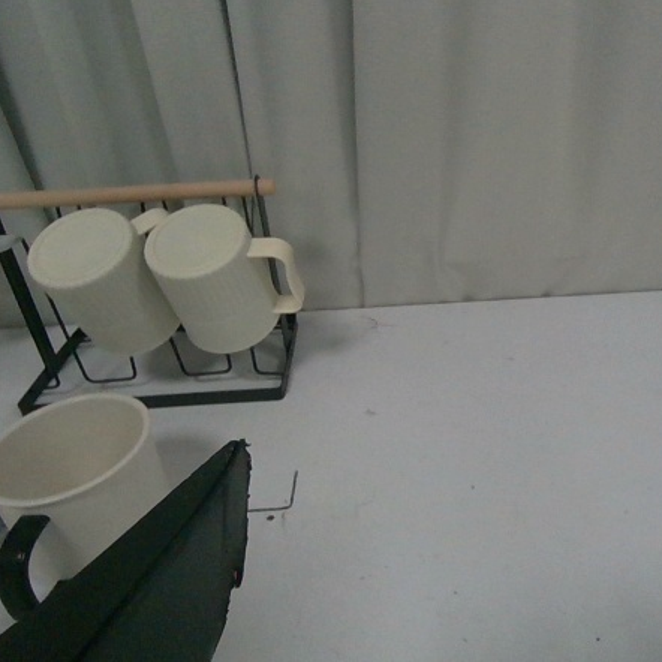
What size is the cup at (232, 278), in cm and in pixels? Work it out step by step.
True size: about 11.6 cm
Endpoints: (191, 207), (265, 335)
Size in pixels = sqrt((265 - 191)^2 + (335 - 207)^2) = 148 px
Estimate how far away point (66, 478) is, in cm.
38.7
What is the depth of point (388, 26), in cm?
46.3
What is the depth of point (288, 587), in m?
0.36
